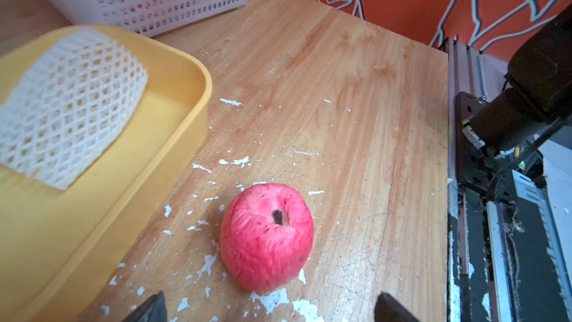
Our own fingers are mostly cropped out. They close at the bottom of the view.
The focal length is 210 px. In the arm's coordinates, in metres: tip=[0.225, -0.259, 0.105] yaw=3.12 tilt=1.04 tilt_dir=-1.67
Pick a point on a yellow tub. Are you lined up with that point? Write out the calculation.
Yellow tub: pixel (48, 241)
Spot straight below the gripper: (256, 315)
Error right in the image ~ -0.169 m
Error up in the image ~ 0.046 m
Image right, in the arm's axes = (cos(yaw), sin(yaw)) = (cos(3.12), sin(3.12)) = (-1.000, 0.022)
Image up, in the arm's axes = (-sin(yaw), cos(yaw)) = (-0.022, -1.000)
Move = error right * image right + error up * image up = -0.169 * (-1.000, 0.022) + 0.046 * (-0.022, -1.000) = (0.168, -0.050) m
Target = tip + move = (0.225, -0.259) + (0.168, -0.050) = (0.393, -0.309) m
Distance to move = sqrt(0.168**2 + (-0.050)**2) = 0.175 m
Lined up (within 0.02 m)? 0.175 >= 0.02, so no
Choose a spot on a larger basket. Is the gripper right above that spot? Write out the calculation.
Larger basket: pixel (149, 16)
Spot straight below the gripper: (256, 315)
Error right in the image ~ -0.162 m
Error up in the image ~ 0.331 m
Image right, in the arm's axes = (cos(yaw), sin(yaw)) = (cos(3.12), sin(3.12)) = (-1.000, 0.022)
Image up, in the arm's axes = (-sin(yaw), cos(yaw)) = (-0.022, -1.000)
Move = error right * image right + error up * image up = -0.162 * (-1.000, 0.022) + 0.331 * (-0.022, -1.000) = (0.155, -0.335) m
Target = tip + move = (0.225, -0.259) + (0.155, -0.335) = (0.380, -0.594) m
Distance to move = sqrt(0.155**2 + (-0.335)**2) = 0.369 m
Lined up (within 0.02 m)? 0.369 >= 0.02, so no
